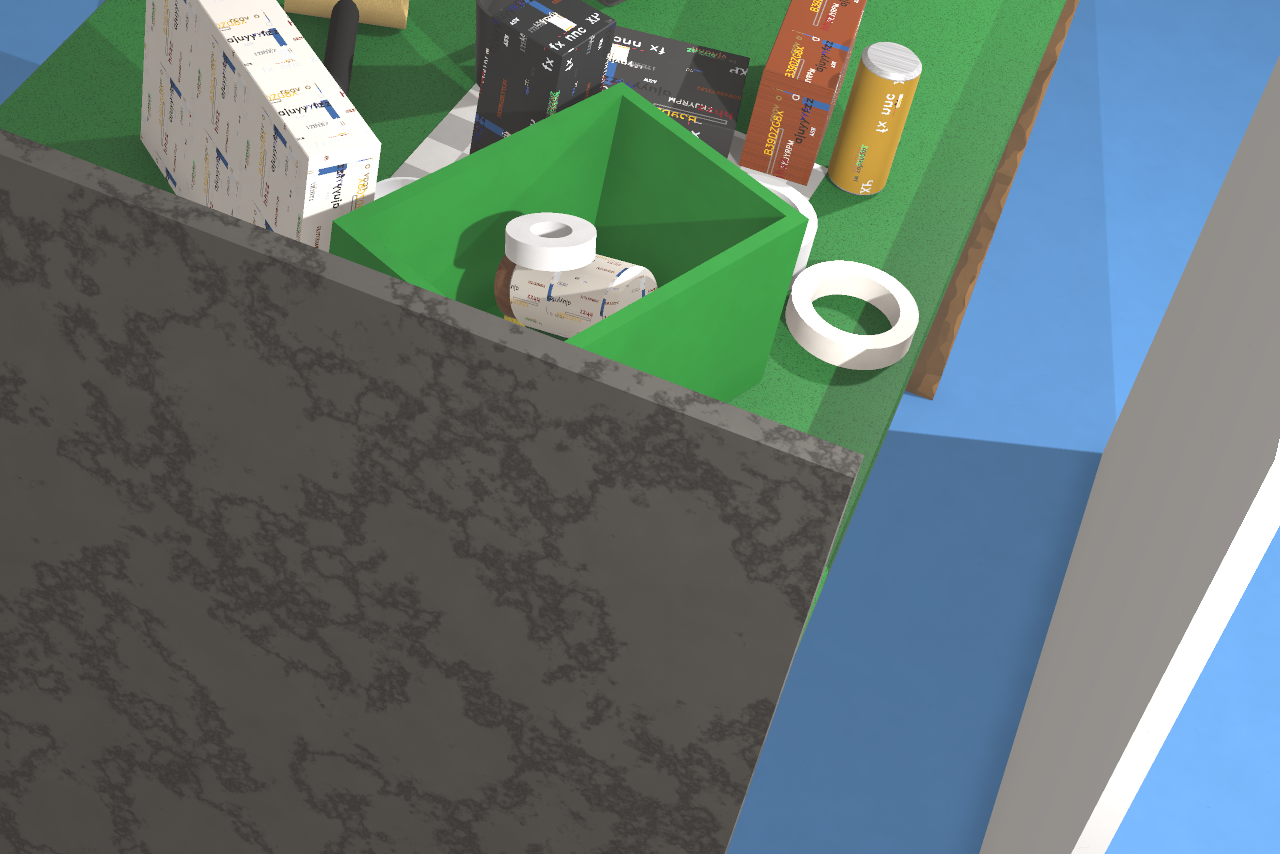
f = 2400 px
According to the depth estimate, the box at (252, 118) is 1.77 m from the camera.
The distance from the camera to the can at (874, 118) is 2.06 m.
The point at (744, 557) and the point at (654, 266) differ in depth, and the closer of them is the point at (744, 557).
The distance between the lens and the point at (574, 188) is 1.91 m.
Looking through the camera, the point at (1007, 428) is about 2.98 m away.
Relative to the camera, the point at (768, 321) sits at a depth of 1.87 m.
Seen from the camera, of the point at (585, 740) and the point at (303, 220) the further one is the point at (303, 220).
